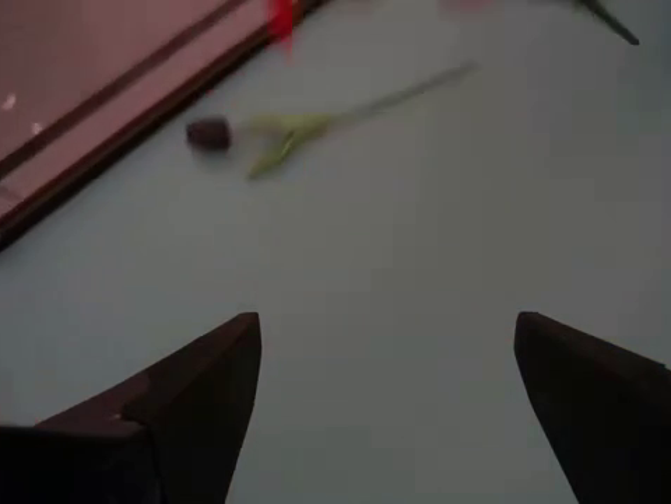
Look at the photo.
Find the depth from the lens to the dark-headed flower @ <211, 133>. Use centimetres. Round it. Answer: 47
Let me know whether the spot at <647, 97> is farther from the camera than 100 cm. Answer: no
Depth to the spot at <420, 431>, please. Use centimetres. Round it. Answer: 37
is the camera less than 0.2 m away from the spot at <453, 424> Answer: no
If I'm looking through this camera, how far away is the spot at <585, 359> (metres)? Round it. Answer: 0.08
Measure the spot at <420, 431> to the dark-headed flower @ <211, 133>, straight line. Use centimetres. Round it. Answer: 35
